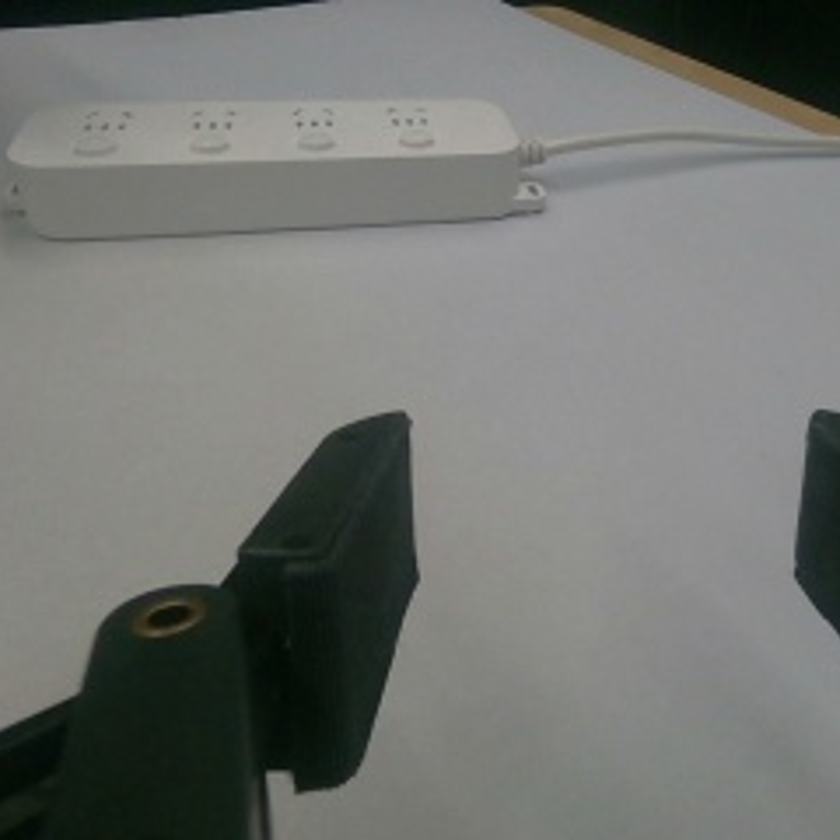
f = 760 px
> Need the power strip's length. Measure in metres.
roughly 0.195 meters
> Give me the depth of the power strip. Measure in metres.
roughly 0.288 meters
